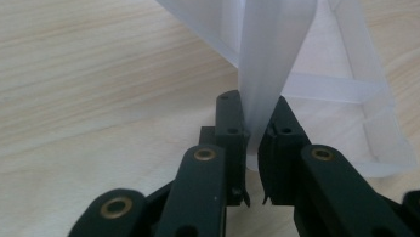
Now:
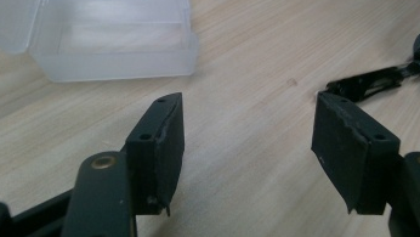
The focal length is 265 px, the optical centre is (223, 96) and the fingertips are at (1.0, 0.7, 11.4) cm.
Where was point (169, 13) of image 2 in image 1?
[338, 91]
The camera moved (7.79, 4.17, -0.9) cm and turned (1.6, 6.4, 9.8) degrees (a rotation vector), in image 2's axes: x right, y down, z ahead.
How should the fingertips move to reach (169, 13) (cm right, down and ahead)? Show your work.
Same point in image 1: (338, 91)
Lens distortion: small
Corrected for the turn = (338, 91) rotated by (-1.6, -6.4, -9.8) degrees = (303, 82)
Disparity in x = 303 − 169 = 134 px
Pixels from centre = 303 − 223 = 80 px
Depth = (focal length × move right − pixels from centre × move ahead) / disparity = (265 × 7.79 − 80 × (-0.9)) / 134 = (2064.35 − (-72)) / 134 = 2136.35 / 134 = 15.9 cm
Right of the camera = (x − centre x) × depth / focal length = (169 − 223) × 15.9 / 265 = -3.2 cm
Down from the camera = (y − centre y) × depth / focal length = (13 − 96) × 15.9 / 265 = -5.0 cm
Offset = (right, down, depth) − fingertips = (-3.2, -5.0, 15.9) − (1.0, 0.7, 11.4) = (-4.2, -5.7, 4.5) cm
Between the fingers? no
